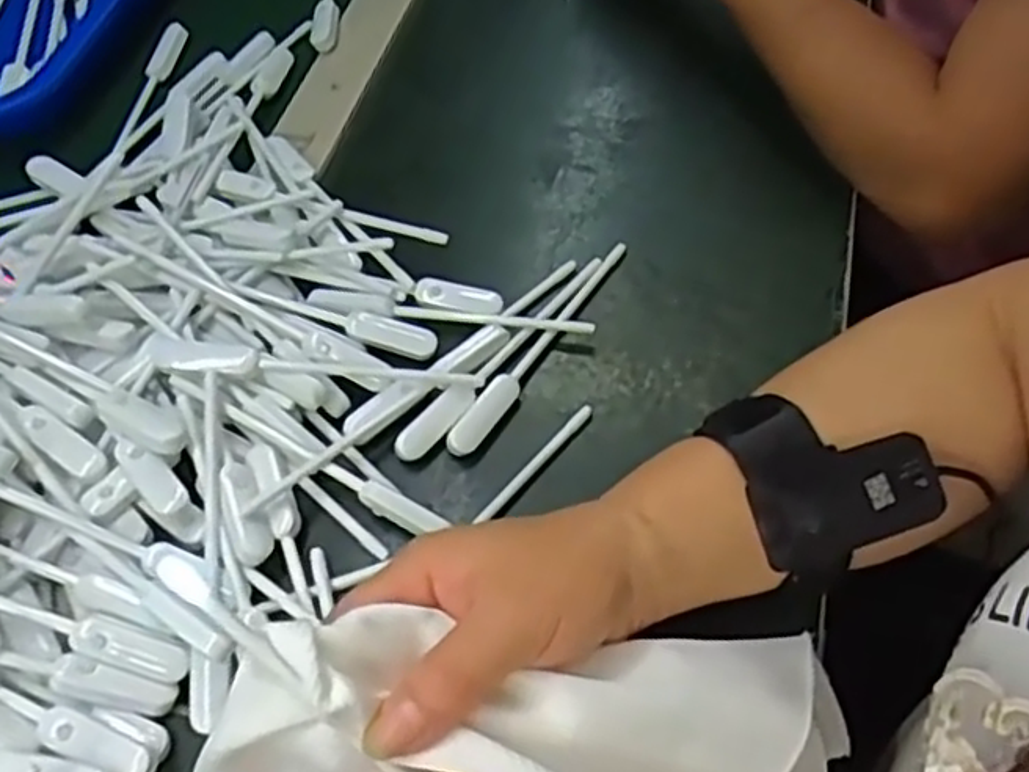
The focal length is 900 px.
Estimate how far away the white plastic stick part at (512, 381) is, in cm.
44.3
